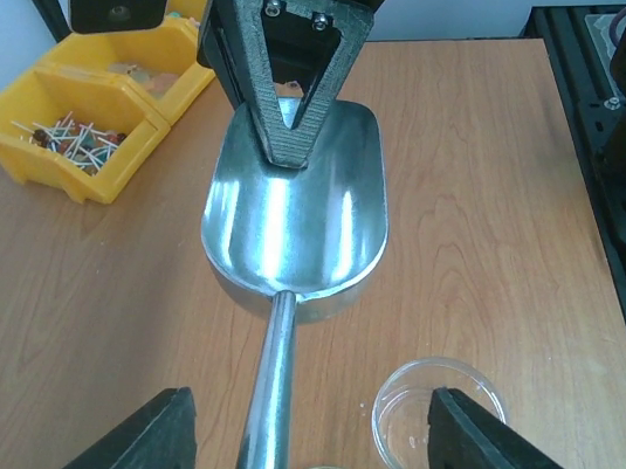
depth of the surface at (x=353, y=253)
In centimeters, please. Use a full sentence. The surface at (x=353, y=253) lies at roughly 15.9 cm from the camera.
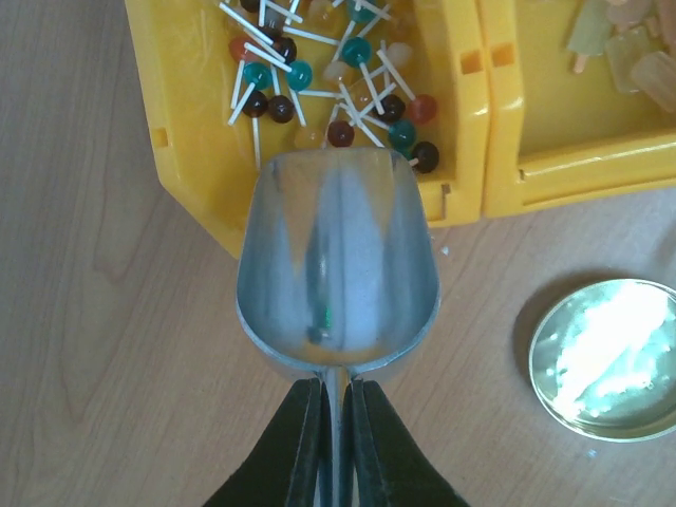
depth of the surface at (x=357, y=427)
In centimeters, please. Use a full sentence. The surface at (x=357, y=427) lies at roughly 6.9 cm from the camera.
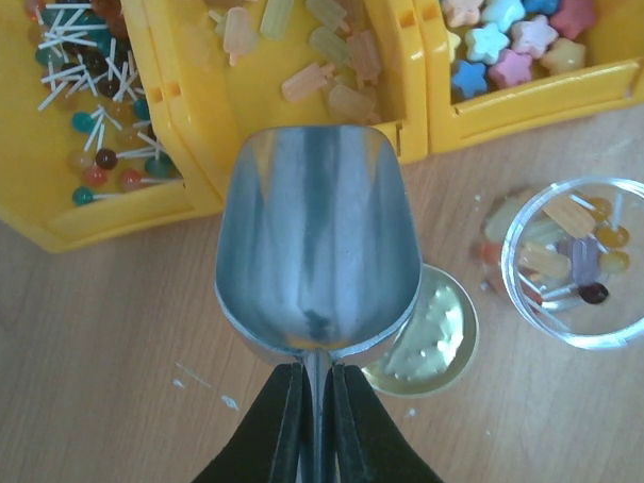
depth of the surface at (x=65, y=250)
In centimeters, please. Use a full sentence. The surface at (x=65, y=250) lies at roughly 25.5 cm from the camera.
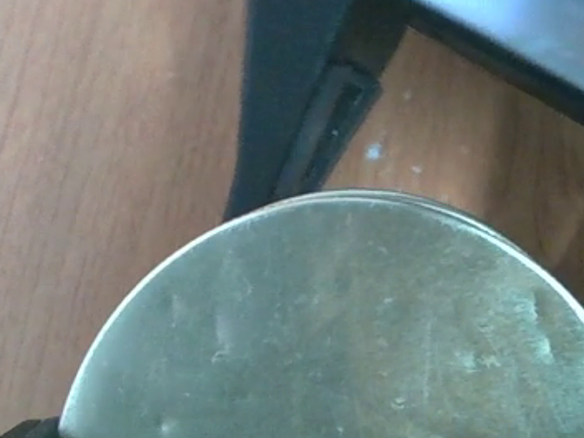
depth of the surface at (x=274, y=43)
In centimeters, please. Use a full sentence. The surface at (x=274, y=43) lies at roughly 11.3 cm from the camera.
